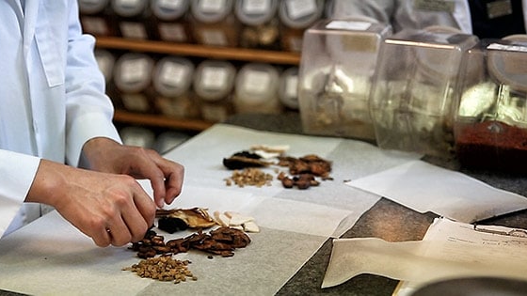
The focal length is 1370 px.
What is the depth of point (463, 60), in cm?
205.8
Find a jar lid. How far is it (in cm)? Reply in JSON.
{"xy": [522, 62], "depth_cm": 198.7}
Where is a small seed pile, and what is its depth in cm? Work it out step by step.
Pixel: (163, 269)
Edge pixels: (123, 268), (192, 272)
Size in pixels = √((192 − 123)² + (272 − 268)²) = 69 px
Real size ≈ 8.3 cm
Depth = focal length × real size / size in pixels = 1370 × 8.3 / 69 = 164.8 cm
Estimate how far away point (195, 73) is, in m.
2.964
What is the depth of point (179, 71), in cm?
295.2
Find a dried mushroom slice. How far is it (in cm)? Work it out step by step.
Pixel: (186, 218)
Edge pixels: (155, 214), (215, 221)
Size in pixels = √((215 − 155)² + (221 − 214)²) = 60 px
Real size ≈ 7.8 cm
Depth = focal length × real size / size in pixels = 1370 × 7.8 / 60 = 178.1 cm
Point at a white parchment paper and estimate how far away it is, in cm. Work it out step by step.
Pixel: (327, 148)
Edge pixels: (166, 154), (418, 158)
Size in pixels = √((418 − 166)² + (158 − 154)²) = 252 px
Real size ≈ 38.5 cm
Depth = focal length × real size / size in pixels = 1370 × 38.5 / 252 = 209.3 cm
